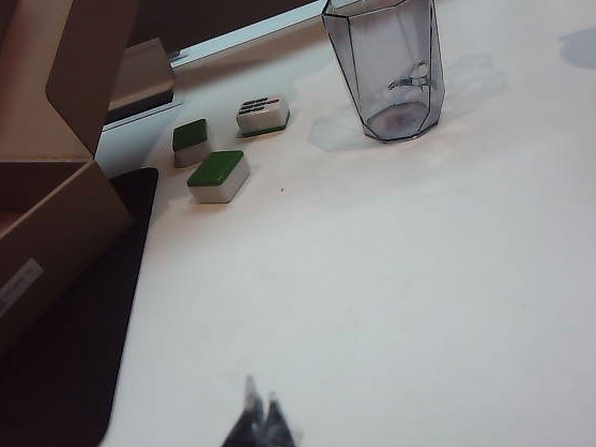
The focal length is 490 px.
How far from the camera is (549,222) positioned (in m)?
0.267

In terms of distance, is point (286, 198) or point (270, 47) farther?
point (270, 47)

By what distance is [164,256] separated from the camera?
353mm

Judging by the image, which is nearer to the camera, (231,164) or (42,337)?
(42,337)

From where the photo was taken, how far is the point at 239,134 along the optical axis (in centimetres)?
47.5

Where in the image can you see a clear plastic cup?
[388,60]

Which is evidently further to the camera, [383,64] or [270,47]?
[270,47]

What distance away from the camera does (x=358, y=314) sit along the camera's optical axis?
25.8 centimetres

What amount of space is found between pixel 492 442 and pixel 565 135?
0.719 feet

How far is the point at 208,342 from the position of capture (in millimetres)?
275

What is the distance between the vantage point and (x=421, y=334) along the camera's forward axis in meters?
0.236

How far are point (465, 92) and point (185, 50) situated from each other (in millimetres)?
460

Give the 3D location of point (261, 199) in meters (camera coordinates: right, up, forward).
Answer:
(-0.028, 0.018, 0.372)

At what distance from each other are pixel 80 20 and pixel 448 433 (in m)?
0.343

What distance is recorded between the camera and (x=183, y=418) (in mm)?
242

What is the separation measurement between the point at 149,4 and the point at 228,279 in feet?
1.639

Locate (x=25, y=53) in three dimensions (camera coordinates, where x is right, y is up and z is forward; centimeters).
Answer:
(-25.6, 16.0, 46.3)

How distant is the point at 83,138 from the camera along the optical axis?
0.357 m
